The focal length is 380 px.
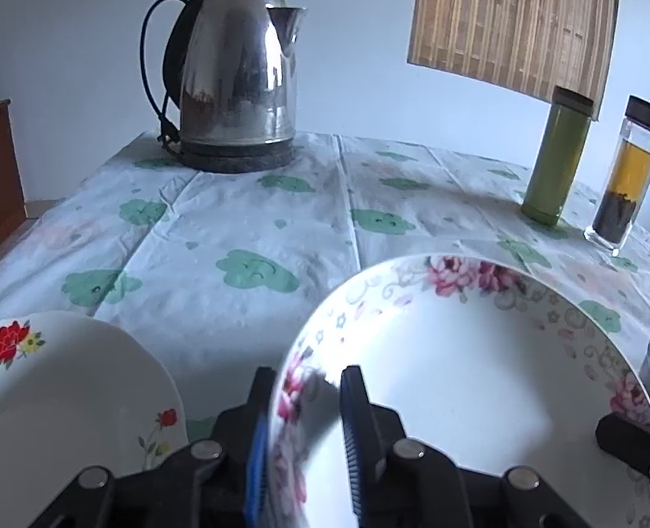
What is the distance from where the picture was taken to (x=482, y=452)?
0.133 metres

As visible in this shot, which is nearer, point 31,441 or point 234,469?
point 234,469

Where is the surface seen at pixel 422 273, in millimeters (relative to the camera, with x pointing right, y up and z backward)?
(44, -4, -165)

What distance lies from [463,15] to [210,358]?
6.207 ft

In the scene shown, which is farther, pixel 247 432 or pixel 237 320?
pixel 237 320

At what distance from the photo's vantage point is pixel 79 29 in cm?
131.0

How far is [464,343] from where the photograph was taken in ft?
0.542

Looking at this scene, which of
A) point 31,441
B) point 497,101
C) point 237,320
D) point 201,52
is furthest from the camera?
point 497,101

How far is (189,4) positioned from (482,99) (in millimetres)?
1634

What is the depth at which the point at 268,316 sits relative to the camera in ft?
0.789

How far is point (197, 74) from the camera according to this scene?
40.9cm

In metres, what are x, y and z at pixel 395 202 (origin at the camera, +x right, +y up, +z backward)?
(0.080, 0.069, -0.417)

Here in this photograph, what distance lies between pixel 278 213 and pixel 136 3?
171.2 centimetres

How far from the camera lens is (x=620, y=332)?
0.887 ft

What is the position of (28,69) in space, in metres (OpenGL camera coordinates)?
(-1.599, 1.098, -1.368)

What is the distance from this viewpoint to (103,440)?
0.143m

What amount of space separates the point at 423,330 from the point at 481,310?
3.4 centimetres

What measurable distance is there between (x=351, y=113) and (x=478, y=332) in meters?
1.681

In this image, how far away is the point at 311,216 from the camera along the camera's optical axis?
0.365m

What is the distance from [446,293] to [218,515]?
14.1 centimetres

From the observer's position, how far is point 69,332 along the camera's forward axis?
0.559ft

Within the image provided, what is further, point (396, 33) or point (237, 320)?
point (396, 33)

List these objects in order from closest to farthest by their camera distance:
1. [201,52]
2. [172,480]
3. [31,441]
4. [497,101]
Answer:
[172,480] → [31,441] → [201,52] → [497,101]
